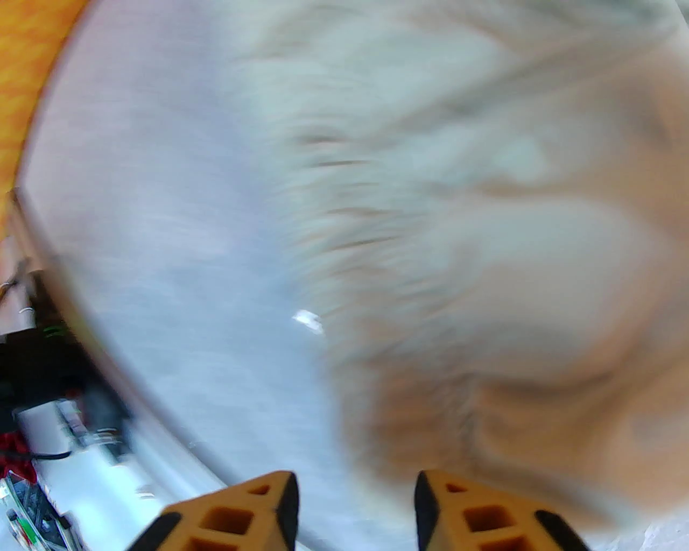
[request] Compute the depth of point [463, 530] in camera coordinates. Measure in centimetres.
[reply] 5.7
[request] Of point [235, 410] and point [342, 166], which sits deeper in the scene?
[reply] point [235, 410]
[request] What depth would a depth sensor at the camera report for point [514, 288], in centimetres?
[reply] 10.8
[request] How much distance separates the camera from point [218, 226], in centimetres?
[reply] 14.9
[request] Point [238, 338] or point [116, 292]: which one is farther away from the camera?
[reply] point [116, 292]
